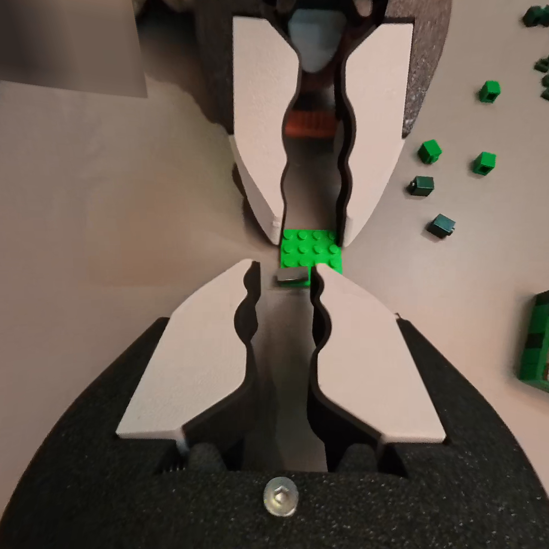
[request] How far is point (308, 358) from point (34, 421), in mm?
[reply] Roughly 128mm in a straight line.
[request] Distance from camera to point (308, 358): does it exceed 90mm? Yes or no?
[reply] Yes
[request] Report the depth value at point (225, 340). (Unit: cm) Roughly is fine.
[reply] That's 8cm.
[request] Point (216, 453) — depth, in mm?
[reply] Somewhere near 57mm.
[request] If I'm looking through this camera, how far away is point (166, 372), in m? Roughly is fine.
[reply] It's roughly 0.08m from the lens.
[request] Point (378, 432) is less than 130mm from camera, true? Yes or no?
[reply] Yes
